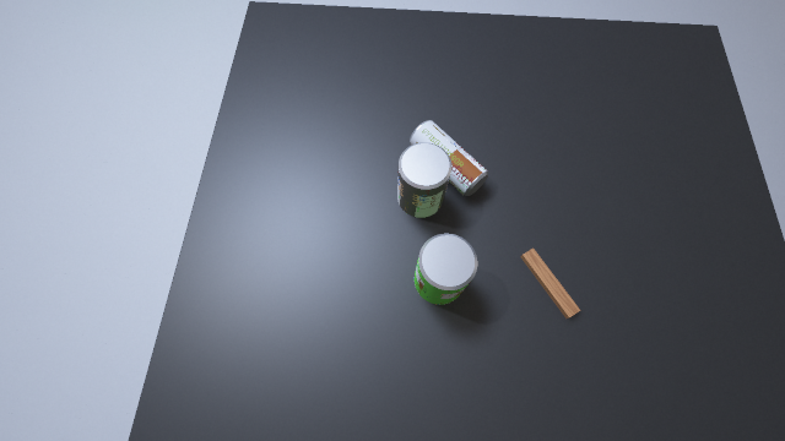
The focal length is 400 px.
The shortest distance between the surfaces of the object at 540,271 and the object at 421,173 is 14.4 centimetres.
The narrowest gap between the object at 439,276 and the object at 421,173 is 6.5 centimetres.
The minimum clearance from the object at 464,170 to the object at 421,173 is 0.9 centimetres.
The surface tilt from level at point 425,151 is 0 degrees.
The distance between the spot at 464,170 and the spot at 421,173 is 9.9 centimetres.
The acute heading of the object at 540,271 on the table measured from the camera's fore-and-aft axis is 31 degrees.
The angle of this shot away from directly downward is 22 degrees.
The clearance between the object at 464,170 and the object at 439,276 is 10.1 centimetres.
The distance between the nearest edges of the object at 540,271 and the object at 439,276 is 9.5 centimetres.
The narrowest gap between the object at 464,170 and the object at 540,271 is 12.2 centimetres.
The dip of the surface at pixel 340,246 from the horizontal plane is 0 degrees.
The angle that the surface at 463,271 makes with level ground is 0 degrees.
